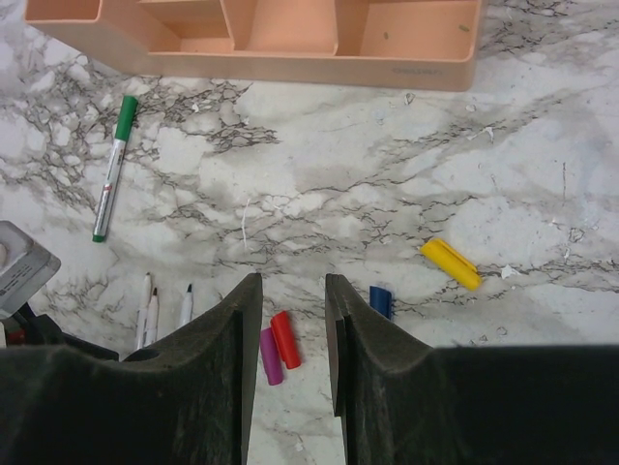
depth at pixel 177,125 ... 34.0 centimeters
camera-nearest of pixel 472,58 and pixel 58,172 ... Pixel 472,58
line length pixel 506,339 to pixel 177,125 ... 30.9 centimeters
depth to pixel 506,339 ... 23.4 centimeters
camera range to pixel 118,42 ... 28.9 centimeters
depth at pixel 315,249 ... 28.4 centimeters
